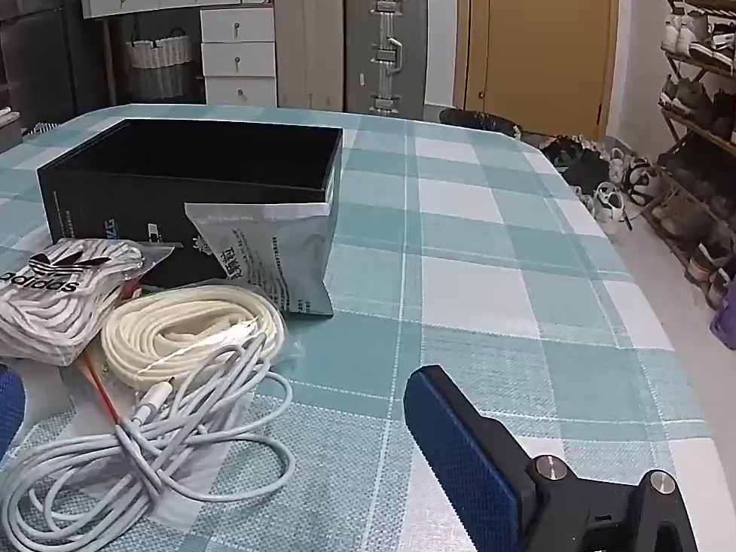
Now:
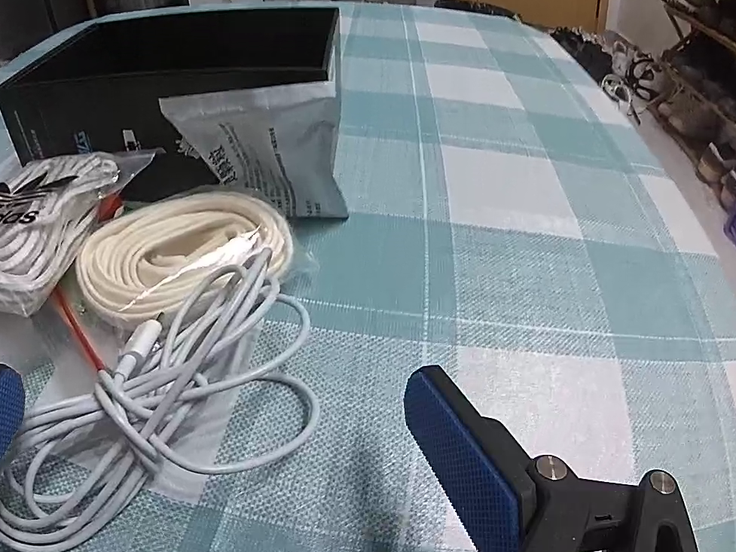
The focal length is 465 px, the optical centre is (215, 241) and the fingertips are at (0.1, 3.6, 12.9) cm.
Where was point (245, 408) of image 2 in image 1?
[234, 461]
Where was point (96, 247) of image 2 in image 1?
[120, 319]
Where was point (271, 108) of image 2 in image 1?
[276, 220]
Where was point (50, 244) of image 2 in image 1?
[85, 311]
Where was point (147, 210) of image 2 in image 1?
[164, 294]
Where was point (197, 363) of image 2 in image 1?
[200, 416]
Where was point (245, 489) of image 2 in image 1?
[229, 523]
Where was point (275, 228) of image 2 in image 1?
[270, 319]
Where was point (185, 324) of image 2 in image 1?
[191, 389]
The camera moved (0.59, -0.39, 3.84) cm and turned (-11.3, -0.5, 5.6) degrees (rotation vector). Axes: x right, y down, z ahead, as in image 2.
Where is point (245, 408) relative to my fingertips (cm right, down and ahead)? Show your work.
Match in image 1: (234, 461)
Lens distortion: too large to triangulate
Estimated depth ≈ 15.1 cm
Right of the camera ≈ 1.0 cm
Down from the camera ≈ 5.7 cm
Offset = (right, down, depth) - fingertips = (1.0, 5.7, 15.1) - (0.1, 3.6, 12.9) = (0.9, 2.1, 2.2) cm
Is that point where the fingertips would close? no
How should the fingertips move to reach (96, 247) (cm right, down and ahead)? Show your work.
Match in image 1: (120, 319)
Lens distortion: small
Without the rotation = (120, 319) rotated by (11.3, 0.5, -5.6) degrees = (129, 235)
Parallax in x = 129 - 96 = 33 px
Pixels from centre = 129 - 215 = -86 px
Depth = (focal length · move right - pixels from centre · move ahead) / parallax = (465 · 0.59 - (-86) · 3.84) / 33 = (274.35 - (-330.24)) / 33 = 604.59 / 33 = 18.3 cm
Right of the camera = (x - centre x) · depth / focal length = (96 - 215) · 18.3 / 465 = -4.7 cm
Down from the camera = (y - centre y) · depth / focal length = (247 - 241) · 18.3 / 465 = 0.2 cm
Offset = (right, down, depth) - fingertips = (-4.7, 0.2, 18.3) - (0.1, 3.6, 12.9) = (-4.8, -3.4, 5.4) cm
Is that point where the fingertips would close? no
